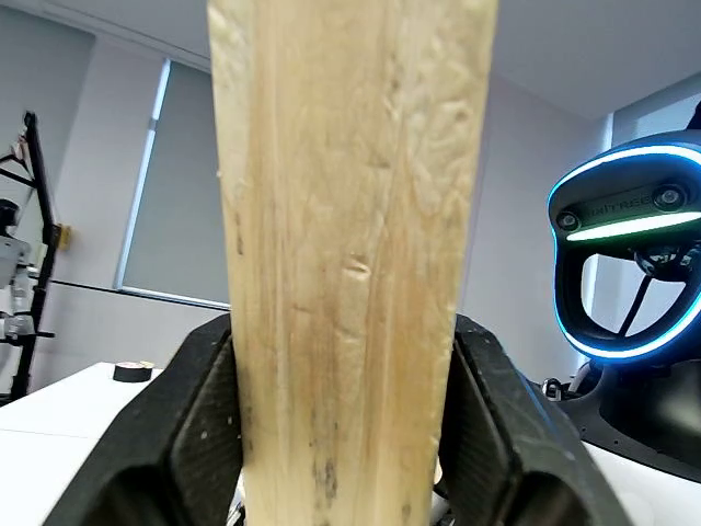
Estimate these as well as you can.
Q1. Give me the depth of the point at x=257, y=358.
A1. It's roughly 6.6 centimetres from the lens.

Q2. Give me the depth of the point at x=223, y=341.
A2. It's roughly 7.2 centimetres from the lens.

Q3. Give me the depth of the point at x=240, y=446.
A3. It's roughly 7.3 centimetres from the lens.

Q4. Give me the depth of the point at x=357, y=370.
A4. It's roughly 6.3 centimetres from the lens.

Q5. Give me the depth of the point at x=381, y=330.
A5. It's roughly 6.1 centimetres from the lens.

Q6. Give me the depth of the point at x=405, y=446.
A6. It's roughly 6.7 centimetres from the lens.

